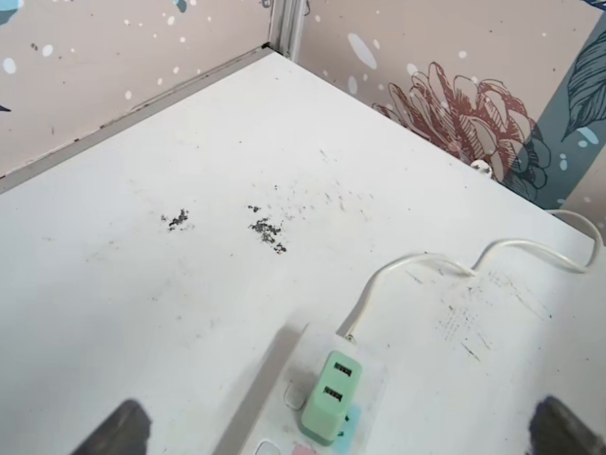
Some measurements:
nearer item, the surface at x=67, y=444 vs the surface at x=367, y=269	The surface at x=67, y=444.
nearer item, the surface at x=278, y=423 vs the surface at x=490, y=200	The surface at x=278, y=423.
nearer item, the surface at x=505, y=134 vs the surface at x=289, y=238	The surface at x=289, y=238.
3D dist the surface at x=278, y=423 to the surface at x=488, y=109	0.482 metres.
Distance (the surface at x=490, y=200, the surface at x=367, y=269)	0.216 metres.
camera range to the surface at x=488, y=109	0.617 metres.
